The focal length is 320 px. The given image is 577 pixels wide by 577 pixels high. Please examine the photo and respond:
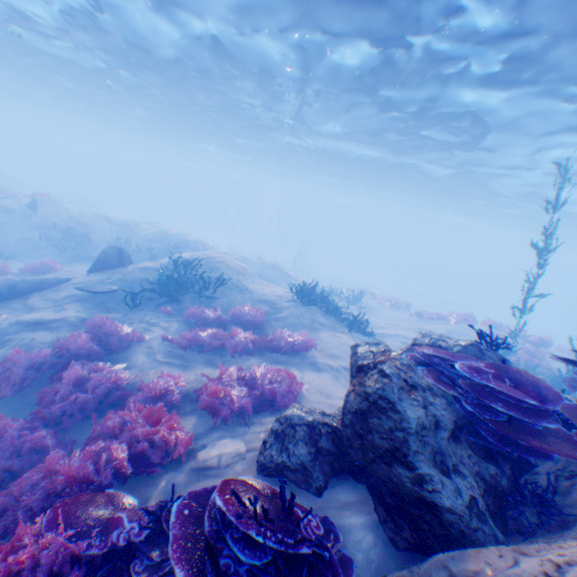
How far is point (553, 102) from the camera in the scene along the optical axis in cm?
1342

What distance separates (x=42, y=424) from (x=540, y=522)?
7.82 metres

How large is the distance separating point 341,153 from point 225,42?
16.3 m

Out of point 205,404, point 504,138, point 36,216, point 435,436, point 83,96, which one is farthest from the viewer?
point 83,96

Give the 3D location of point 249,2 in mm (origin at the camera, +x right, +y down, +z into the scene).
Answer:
(-1408, -10324, 11283)

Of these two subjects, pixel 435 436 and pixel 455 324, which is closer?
pixel 435 436

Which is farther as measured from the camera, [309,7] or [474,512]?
[309,7]

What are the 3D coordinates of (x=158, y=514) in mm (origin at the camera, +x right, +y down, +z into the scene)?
(-1488, 2574, 3662)

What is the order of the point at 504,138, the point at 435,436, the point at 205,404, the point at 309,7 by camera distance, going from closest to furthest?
the point at 435,436 → the point at 205,404 → the point at 309,7 → the point at 504,138

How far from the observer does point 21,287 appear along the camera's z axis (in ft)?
35.5

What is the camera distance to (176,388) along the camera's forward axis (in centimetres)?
688

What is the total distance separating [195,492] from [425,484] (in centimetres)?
243

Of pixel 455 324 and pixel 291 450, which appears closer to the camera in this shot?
pixel 291 450

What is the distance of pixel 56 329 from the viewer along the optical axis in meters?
8.91

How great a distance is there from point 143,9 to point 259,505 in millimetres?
18197

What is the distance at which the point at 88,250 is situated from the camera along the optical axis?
2013 centimetres

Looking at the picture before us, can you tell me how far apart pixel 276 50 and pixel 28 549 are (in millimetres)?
17262

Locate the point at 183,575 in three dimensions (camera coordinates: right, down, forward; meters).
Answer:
(-0.94, 2.55, 2.87)

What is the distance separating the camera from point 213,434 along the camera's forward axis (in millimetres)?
5758

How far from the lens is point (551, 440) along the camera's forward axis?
3.81 meters

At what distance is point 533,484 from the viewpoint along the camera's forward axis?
3851 millimetres

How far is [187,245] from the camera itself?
21.3 meters

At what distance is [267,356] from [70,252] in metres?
17.2
